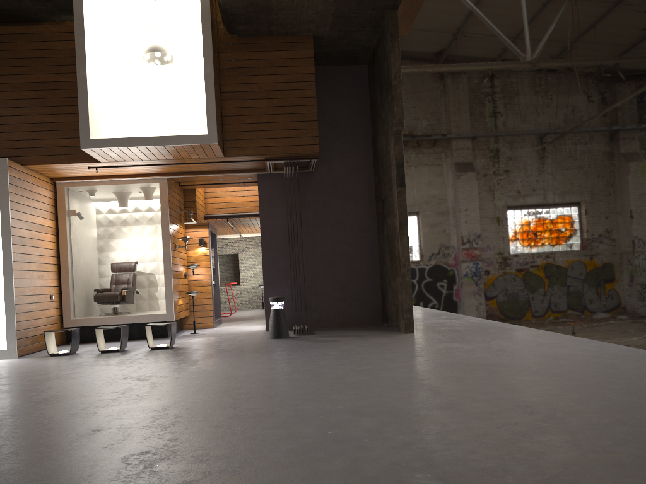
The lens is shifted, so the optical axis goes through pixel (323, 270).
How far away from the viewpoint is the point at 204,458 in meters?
3.07

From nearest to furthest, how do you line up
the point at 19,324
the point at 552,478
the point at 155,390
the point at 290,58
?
the point at 552,478
the point at 155,390
the point at 19,324
the point at 290,58

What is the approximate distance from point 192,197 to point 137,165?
9.66 ft

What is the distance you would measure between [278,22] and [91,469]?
7.79 meters

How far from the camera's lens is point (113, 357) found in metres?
8.00

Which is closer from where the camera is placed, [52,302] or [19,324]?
[19,324]

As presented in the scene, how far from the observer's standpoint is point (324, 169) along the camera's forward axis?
35.5ft

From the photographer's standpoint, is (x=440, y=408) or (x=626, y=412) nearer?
(x=626, y=412)

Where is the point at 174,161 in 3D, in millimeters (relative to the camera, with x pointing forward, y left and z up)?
(9371, 2492, 1828)

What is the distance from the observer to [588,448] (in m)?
2.87

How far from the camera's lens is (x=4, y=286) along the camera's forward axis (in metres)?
8.54

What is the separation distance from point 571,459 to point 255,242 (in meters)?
17.8

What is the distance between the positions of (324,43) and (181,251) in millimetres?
4964

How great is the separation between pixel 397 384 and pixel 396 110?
5.24 m

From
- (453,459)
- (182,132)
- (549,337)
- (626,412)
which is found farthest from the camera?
(182,132)

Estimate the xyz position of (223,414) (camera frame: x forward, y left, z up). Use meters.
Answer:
(4.09, 0.73, -1.06)

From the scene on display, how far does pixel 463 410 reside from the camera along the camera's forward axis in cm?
379

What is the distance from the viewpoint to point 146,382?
5.68 meters

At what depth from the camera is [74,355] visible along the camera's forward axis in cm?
854

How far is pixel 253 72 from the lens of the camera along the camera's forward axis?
9357mm

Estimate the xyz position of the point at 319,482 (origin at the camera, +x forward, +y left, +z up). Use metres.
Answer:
(2.61, 0.02, -0.99)

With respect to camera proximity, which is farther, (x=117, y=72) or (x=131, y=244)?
(x=131, y=244)

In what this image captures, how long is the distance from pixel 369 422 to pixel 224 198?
10.7m
